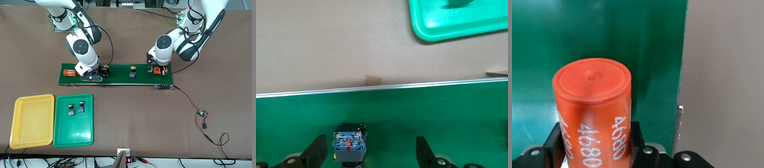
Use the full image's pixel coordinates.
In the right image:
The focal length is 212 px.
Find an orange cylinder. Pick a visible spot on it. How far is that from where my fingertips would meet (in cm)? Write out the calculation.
Where the fingertips would meet: pixel (597, 133), depth ≈ 16.4 cm
Orange cylinder: pixel (593, 122), depth ≈ 11.1 cm
Forward = object depth - fingertip depth = 11.1 - 16.4 = -5.3 cm
Right of the fingertips ≈ 0.1 cm
Down from the fingertips ≈ -2.6 cm
Straight-line distance = √(forward² + right² + down²) = √((-5.3)² + 0.1² + (-2.6)²) = 5.9 cm
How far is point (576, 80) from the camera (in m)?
0.12
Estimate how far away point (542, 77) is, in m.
0.17
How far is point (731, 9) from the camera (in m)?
0.22
